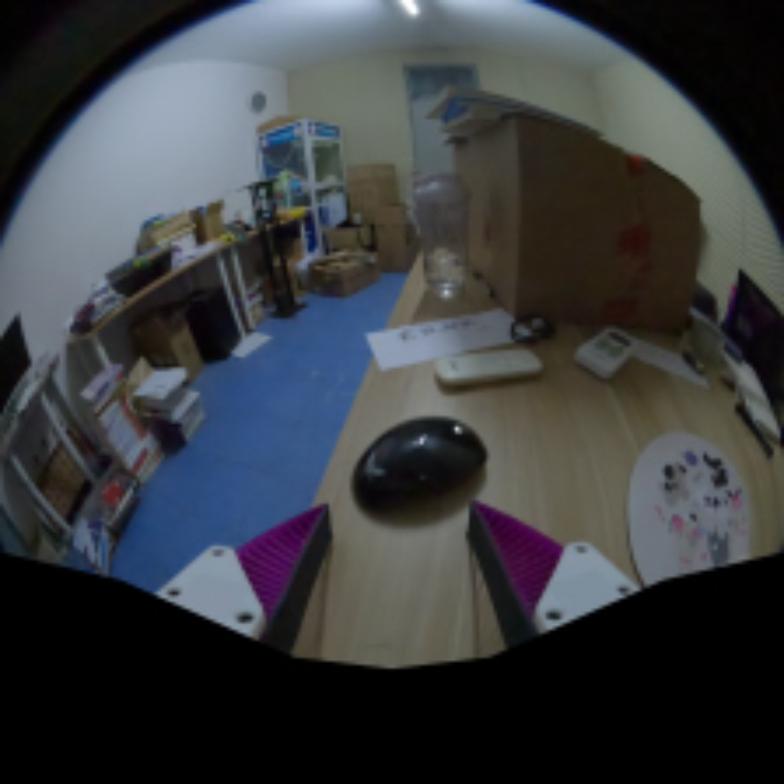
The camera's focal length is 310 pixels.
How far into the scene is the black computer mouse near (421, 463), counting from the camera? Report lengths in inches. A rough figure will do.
8 in
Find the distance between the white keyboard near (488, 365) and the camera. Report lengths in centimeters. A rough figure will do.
32 cm
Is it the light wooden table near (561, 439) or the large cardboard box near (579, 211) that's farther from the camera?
The large cardboard box
